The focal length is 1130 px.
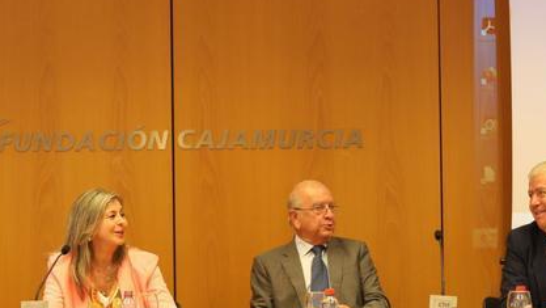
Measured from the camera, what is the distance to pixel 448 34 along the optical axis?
553cm

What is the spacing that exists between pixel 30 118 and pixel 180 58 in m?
0.78

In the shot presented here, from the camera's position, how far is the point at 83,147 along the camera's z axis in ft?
17.9

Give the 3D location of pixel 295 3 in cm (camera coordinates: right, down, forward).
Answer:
(11, -73, 551)

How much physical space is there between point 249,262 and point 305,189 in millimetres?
815

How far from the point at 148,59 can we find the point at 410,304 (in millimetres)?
1740

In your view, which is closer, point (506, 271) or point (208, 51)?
point (506, 271)

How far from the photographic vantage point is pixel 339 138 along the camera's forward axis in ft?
18.0

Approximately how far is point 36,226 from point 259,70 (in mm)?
1327

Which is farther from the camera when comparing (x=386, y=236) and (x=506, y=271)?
(x=386, y=236)

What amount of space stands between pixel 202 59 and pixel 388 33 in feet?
2.98

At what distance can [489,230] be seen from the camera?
18.0 ft

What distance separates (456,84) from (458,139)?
27cm

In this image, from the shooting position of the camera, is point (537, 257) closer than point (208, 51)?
Yes

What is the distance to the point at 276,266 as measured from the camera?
4.76 metres

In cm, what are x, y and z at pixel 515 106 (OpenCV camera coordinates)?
(113, -22, 534)

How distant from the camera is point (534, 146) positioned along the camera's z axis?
209 inches

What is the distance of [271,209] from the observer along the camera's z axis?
547 centimetres

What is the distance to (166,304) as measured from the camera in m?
4.32

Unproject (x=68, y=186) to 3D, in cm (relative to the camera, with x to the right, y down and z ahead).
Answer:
(-99, 16, 544)

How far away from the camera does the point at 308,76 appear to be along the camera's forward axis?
18.0 ft
